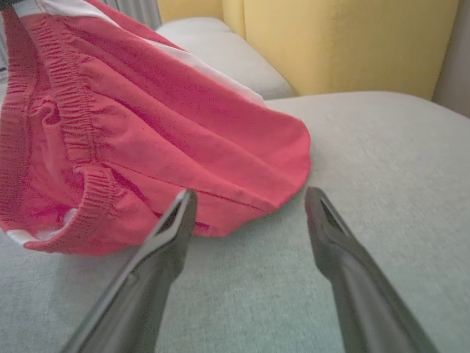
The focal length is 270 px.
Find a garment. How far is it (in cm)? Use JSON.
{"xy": [131, 127], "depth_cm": 17.8}
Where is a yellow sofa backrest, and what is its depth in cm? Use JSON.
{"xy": [343, 15], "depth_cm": 55.2}
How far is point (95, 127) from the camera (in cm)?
17.4
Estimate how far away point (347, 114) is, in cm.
39.2
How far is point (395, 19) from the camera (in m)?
0.556
